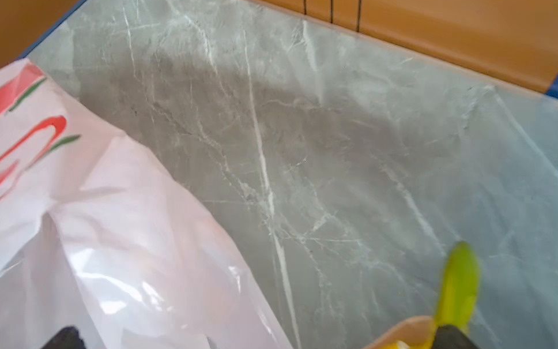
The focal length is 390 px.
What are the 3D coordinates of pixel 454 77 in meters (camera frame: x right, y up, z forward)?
(0.180, 0.095, 0.397)

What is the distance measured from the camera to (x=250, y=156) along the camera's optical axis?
0.382m

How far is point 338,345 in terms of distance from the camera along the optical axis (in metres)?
0.303

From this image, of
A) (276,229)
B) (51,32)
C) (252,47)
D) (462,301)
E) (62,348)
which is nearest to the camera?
(62,348)

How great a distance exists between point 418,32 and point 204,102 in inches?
9.81

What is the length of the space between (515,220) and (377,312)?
13.5cm

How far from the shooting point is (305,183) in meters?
0.363

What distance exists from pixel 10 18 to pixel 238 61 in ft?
1.122

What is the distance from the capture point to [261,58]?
1.433ft

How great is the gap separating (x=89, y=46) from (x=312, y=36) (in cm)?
28.7

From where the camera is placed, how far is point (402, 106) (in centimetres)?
38.8

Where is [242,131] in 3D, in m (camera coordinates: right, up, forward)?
(-0.038, 0.043, 0.396)

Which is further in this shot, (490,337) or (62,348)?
(490,337)

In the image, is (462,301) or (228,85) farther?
(228,85)

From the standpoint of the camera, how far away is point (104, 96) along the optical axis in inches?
17.25

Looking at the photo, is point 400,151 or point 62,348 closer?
point 62,348

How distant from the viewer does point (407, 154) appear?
0.365 metres

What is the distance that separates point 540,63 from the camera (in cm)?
38.0

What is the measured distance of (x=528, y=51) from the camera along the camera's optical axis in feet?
1.238

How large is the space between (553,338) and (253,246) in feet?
0.736

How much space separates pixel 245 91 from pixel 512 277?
286 millimetres

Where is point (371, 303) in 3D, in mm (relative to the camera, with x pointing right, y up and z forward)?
(70, -90, 313)

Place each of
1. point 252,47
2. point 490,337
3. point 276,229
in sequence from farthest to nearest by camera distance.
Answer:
point 252,47 → point 276,229 → point 490,337
